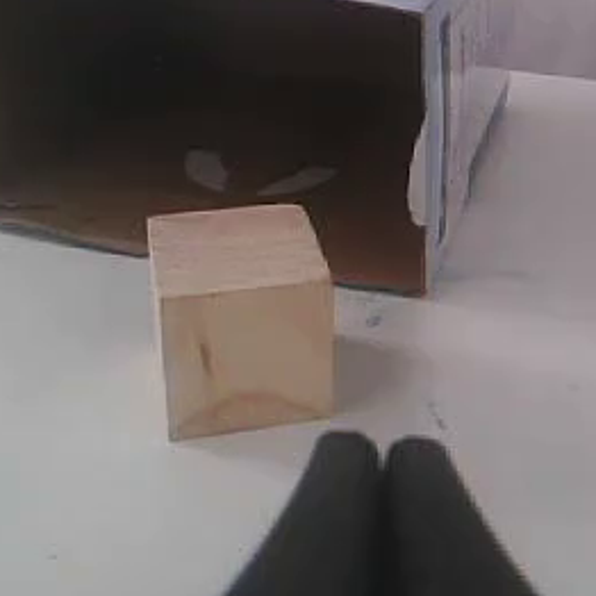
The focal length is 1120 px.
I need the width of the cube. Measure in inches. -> 2.4 in
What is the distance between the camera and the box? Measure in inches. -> 27.4 in
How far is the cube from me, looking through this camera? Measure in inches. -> 15.3 in
